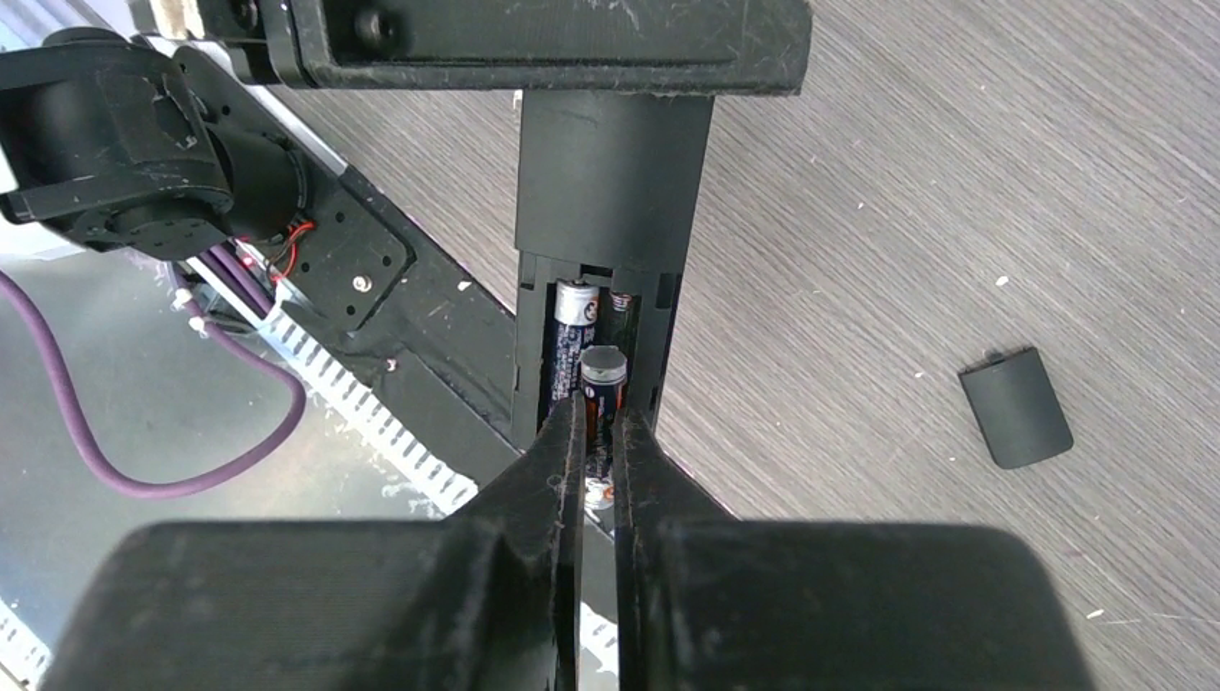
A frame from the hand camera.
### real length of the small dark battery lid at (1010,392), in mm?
58 mm

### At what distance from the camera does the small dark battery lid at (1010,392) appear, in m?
0.316 m

